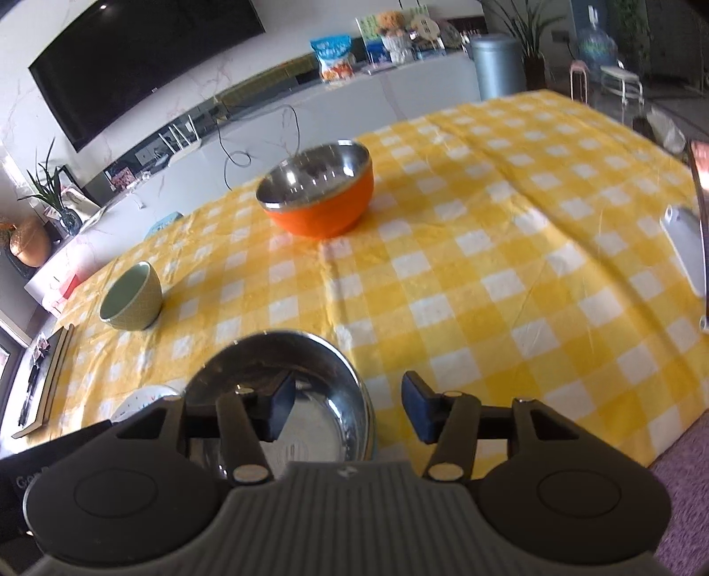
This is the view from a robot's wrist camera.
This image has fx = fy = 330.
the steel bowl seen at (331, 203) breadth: 11.0 cm.
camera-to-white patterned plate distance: 26.8 cm.
